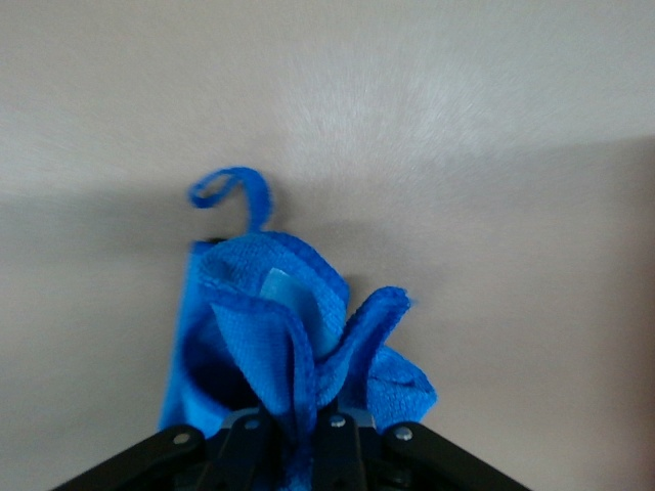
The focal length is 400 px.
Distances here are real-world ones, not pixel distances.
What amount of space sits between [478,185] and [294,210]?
7.9cm

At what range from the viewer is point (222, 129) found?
15.6cm

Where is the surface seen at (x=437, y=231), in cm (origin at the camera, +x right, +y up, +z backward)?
(4.6, 0.7, -17.0)

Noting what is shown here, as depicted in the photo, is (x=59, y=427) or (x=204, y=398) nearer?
(x=204, y=398)

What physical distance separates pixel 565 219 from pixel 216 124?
0.15 meters

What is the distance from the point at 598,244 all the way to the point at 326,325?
0.434 ft

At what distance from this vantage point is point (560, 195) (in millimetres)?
171

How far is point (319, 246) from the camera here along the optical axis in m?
0.17

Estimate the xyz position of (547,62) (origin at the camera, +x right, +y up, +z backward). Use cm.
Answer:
(8.8, 7.5, -16.0)

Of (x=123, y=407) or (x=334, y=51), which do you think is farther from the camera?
(x=123, y=407)

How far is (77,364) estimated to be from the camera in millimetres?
170

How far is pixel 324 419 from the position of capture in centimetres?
11.8

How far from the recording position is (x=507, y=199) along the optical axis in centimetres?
17.0

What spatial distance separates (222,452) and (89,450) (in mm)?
124

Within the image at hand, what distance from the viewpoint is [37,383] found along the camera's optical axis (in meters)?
0.17

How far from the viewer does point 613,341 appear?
7.38 inches

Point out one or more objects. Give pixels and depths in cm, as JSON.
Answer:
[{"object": "cloth", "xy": [296, 344], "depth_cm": 12.1}]
